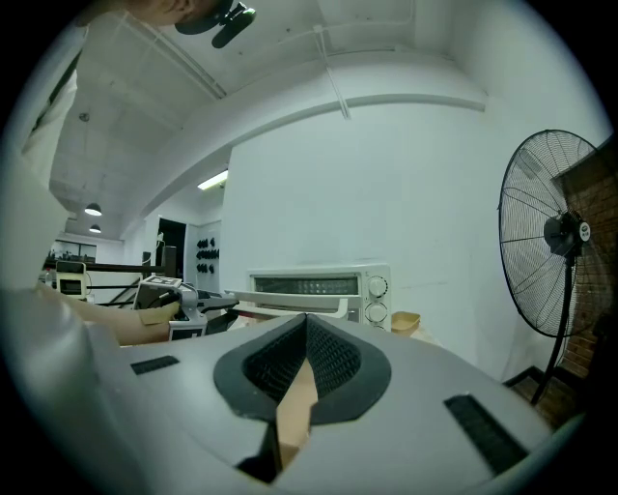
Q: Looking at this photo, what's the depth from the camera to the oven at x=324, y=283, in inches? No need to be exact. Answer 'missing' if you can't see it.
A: 14 in
